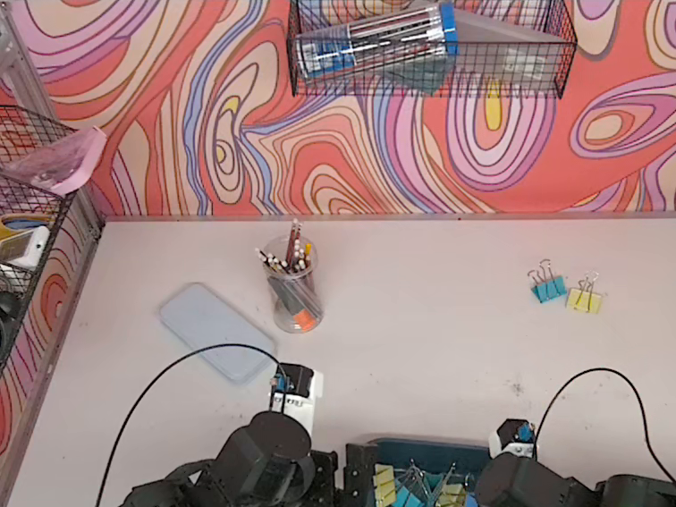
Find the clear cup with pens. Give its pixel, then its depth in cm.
(289, 267), 94.8 cm
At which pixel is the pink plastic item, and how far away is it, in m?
(63, 165), 0.786 m
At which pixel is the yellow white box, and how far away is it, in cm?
(22, 240), 75.6 cm
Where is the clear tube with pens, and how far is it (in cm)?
(418, 36), 79.7 cm
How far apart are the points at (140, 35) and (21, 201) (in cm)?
34.1
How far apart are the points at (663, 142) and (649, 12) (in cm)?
25.2
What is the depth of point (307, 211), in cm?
125.7
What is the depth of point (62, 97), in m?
1.058
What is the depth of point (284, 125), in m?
1.117
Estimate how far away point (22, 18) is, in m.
0.954
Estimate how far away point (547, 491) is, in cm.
58.0
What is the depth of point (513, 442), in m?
0.710
